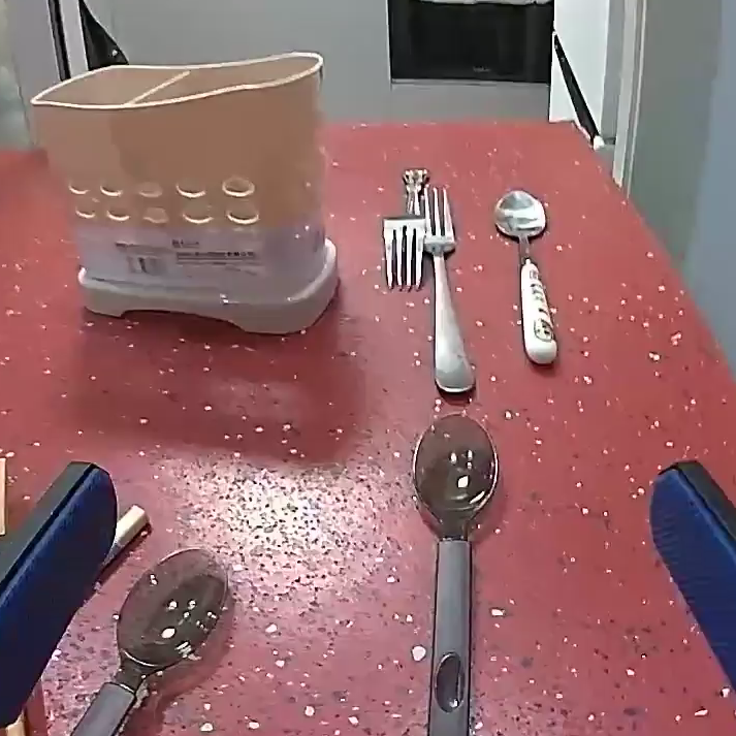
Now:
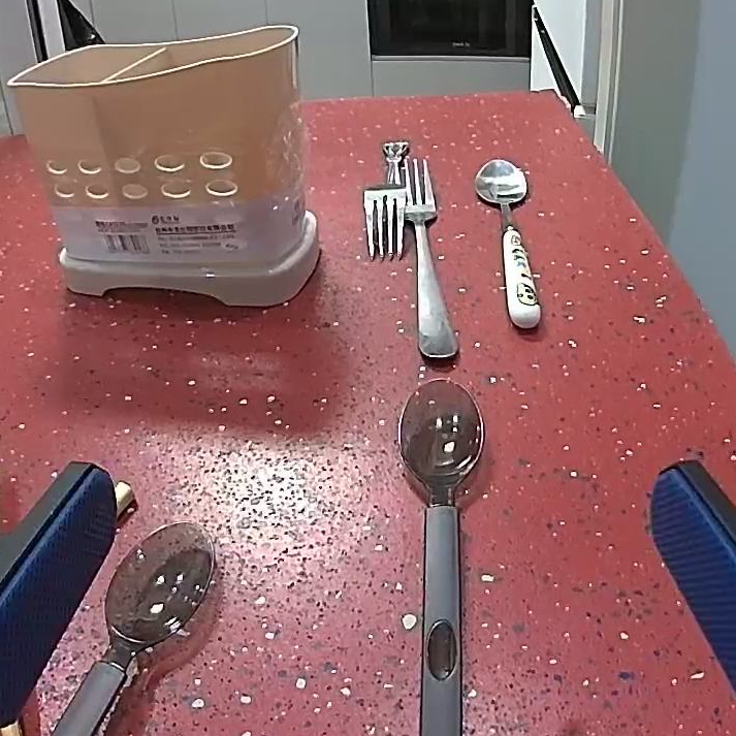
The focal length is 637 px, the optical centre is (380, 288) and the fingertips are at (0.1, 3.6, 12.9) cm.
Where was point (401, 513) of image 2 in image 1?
[413, 545]
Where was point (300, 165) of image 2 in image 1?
[321, 193]
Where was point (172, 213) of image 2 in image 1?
[193, 237]
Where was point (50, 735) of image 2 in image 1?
out of view
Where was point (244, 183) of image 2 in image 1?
[265, 210]
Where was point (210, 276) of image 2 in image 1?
[228, 301]
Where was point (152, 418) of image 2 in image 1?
[167, 442]
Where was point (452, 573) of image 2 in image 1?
[463, 606]
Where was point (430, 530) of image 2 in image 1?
[443, 563]
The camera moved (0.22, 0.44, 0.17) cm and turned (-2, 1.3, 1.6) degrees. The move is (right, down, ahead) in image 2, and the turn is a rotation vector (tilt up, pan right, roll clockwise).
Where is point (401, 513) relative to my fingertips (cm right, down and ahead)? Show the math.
In image 1: (413, 545)
Lens distortion: too large to triangulate
Depth by eye ≈ 21.8 cm
Right of the camera ≈ 0.7 cm
Down from the camera ≈ 8.1 cm
Offset = (right, down, depth) - fingertips = (0.7, 8.1, 21.8) - (0.1, 3.6, 12.9) = (0.6, 4.5, 8.9) cm
Would closing now pinch that exact spot? no
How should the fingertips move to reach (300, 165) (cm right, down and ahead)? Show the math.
In image 1: (321, 193)
Lens distortion: small
Without the rotation = (321, 193) rotated by (2, -1.3, -1.6) degrees = (303, 172)
Disparity in y = 172 - 165 = 7 px, too small to triangulate
Depth by eye ≈ 32.2 cm
Right of the camera = (x - centre x) * depth / focal length = (300 - 380) * 32.2 / 637 = -4.0 cm
Down from the camera = (y - centre y) * depth / focal length = (165 - 288) * 32.2 / 637 = -6.2 cm
Offset = (right, down, depth) - fingertips = (-4.0, -6.2, 32.2) - (0.1, 3.6, 12.9) = (-4.1, -9.8, 19.3) cm
Would closing now pinch that exact spot? no
